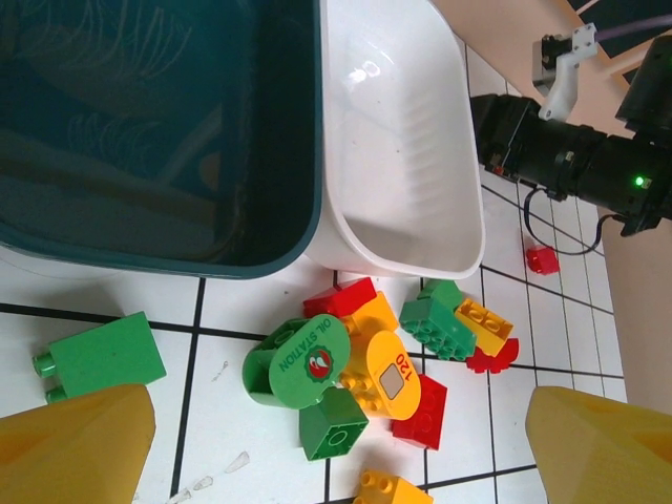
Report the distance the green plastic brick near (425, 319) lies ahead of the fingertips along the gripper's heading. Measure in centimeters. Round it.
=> Something like 20 centimeters.
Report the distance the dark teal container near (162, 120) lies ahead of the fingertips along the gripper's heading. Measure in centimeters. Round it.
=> Something like 18 centimeters.
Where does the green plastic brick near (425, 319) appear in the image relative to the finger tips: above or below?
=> In the image, the green plastic brick near (425, 319) is above the finger tips.
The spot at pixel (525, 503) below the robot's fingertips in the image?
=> Yes.
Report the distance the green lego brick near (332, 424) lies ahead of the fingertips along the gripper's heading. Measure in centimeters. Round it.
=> Something like 10 centimeters.
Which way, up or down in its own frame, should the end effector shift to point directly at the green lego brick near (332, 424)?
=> In the gripper's frame, pointing straight at the green lego brick near (332, 424) requires the gripper to move down.
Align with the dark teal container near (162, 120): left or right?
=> Easy: left.
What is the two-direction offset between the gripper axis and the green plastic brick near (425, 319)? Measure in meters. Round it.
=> The gripper should go 0.07 meters right and 0.12 meters down.
